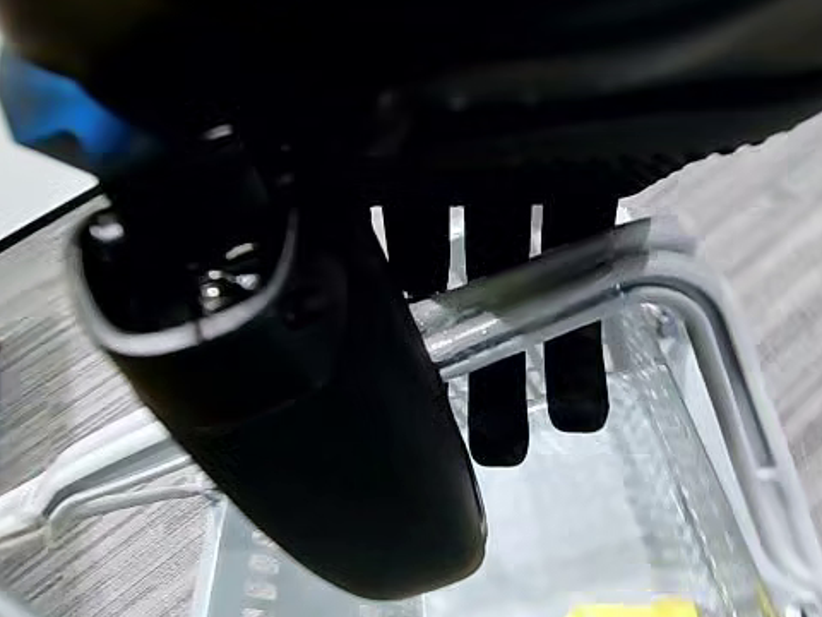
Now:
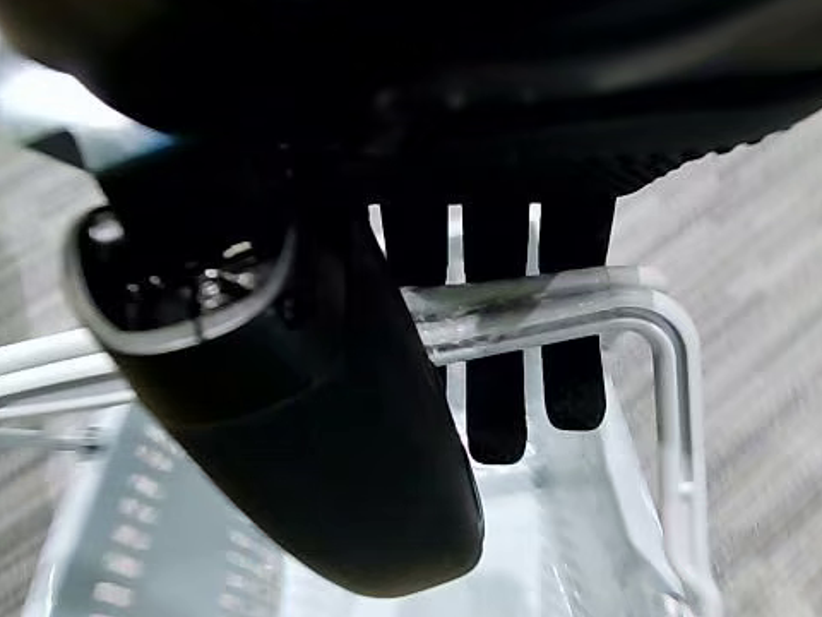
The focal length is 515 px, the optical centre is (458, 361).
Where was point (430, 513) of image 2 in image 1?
on the gripper
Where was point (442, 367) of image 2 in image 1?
on the gripper
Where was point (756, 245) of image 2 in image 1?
hidden
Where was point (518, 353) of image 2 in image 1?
on the gripper
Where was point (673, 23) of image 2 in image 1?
on the gripper
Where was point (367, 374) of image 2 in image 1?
on the gripper
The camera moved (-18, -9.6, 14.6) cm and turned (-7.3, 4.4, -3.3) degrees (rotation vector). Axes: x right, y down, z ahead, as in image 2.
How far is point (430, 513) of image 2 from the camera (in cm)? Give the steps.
Same point in image 1: it moves with the camera, so can't triangulate
Depth ≈ 8.2 cm
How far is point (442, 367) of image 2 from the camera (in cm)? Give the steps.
Same point in image 1: it moves with the camera, so can't triangulate
Depth ≈ 10.2 cm
